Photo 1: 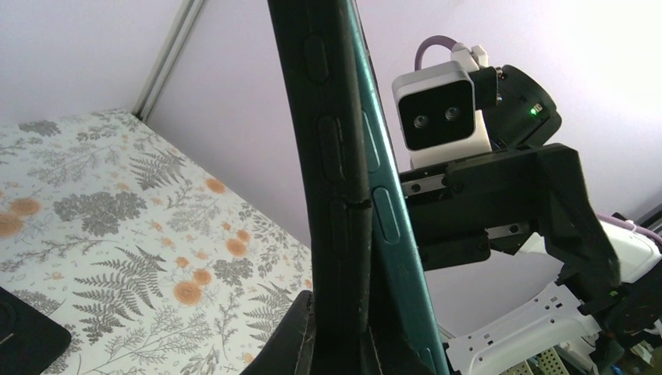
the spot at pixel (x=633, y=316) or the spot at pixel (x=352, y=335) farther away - the spot at pixel (x=633, y=316)
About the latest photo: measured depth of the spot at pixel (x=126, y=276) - 459 mm
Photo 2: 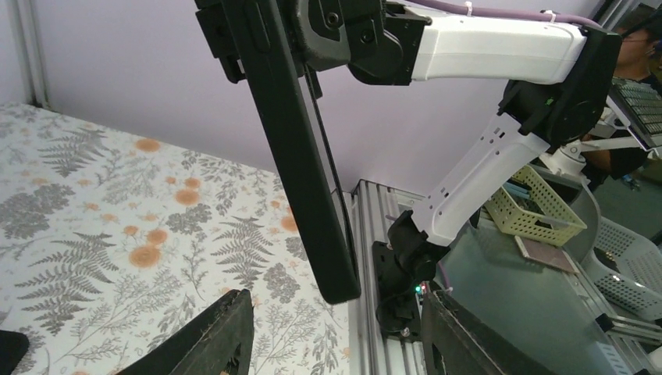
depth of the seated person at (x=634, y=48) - 601 mm
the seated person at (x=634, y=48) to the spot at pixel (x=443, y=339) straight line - 788 mm
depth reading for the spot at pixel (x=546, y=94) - 374 mm
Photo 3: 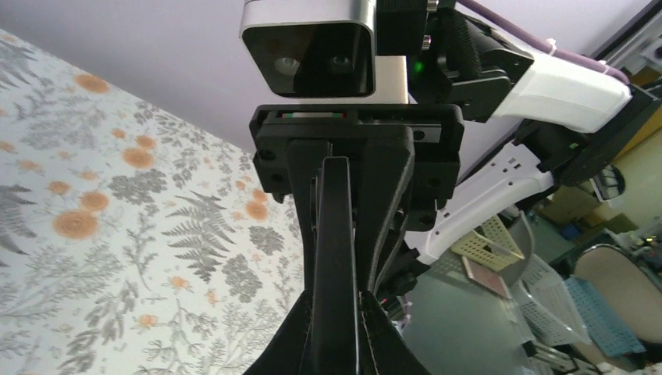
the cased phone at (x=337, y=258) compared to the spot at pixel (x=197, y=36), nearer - the cased phone at (x=337, y=258)
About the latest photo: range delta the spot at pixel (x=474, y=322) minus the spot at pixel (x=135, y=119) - 171 mm
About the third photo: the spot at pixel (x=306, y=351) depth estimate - 62 mm
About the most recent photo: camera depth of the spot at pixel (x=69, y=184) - 410 mm
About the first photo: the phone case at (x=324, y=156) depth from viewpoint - 58 mm
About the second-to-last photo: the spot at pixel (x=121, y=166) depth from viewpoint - 617 mm
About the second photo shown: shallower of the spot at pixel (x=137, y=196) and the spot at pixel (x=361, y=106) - the spot at pixel (x=137, y=196)
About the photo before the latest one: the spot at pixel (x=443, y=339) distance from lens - 77 mm
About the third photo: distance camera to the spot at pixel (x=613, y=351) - 1190 mm
